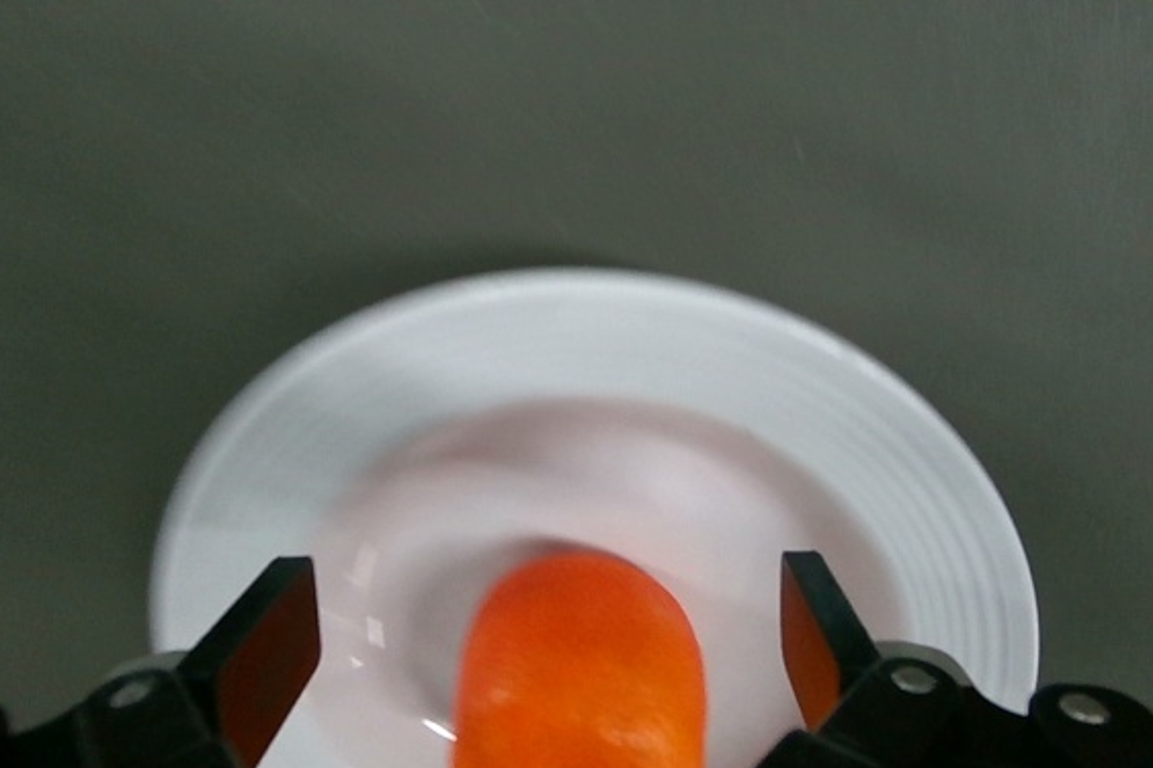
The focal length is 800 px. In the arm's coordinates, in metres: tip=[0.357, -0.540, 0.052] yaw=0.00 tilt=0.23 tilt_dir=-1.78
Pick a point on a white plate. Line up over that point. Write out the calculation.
White plate: pixel (617, 359)
Spot straight below the gripper: (569, 498)
Gap right in the picture: about 0.013 m
Gap up in the picture: about 0.044 m
Picture right, in the arm's axes = (cos(yaw), sin(yaw)) = (cos(0.00), sin(0.00)) = (1.000, 0.000)
Picture up, in the arm's axes = (-sin(yaw), cos(yaw)) = (0.000, 1.000)
Move = gap right * picture right + gap up * picture up = 0.013 * (1.000, 0.000) + 0.044 * (0.000, 1.000) = (0.013, 0.044) m
New position = tip + move = (0.357, -0.540) + (0.013, 0.044) = (0.370, -0.496) m
Distance to move = sqrt(0.013^2 + 0.044^2) = 0.046 m
Lined up already (within 0.02 m)? 0.046 >= 0.02, so no
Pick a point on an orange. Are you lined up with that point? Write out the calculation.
Orange: pixel (578, 666)
Spot straight below the gripper: (569, 498)
Gap right in the picture: about 0.005 m
Gap up in the picture: about -0.013 m
Picture right, in the arm's axes = (cos(yaw), sin(yaw)) = (cos(0.00), sin(0.00)) = (1.000, 0.000)
Picture up, in the arm's axes = (-sin(yaw), cos(yaw)) = (0.000, 1.000)
Move = gap right * picture right + gap up * picture up = 0.005 * (1.000, 0.000) + (-0.013) * (0.000, 1.000) = (0.005, -0.013) m
New position = tip + move = (0.357, -0.540) + (0.005, -0.013) = (0.362, -0.553) m
Distance to move = sqrt(0.005^2 + (-0.013)^2) = 0.014 m
Lined up (within 0.02 m)? 0.014 < 0.02, so yes
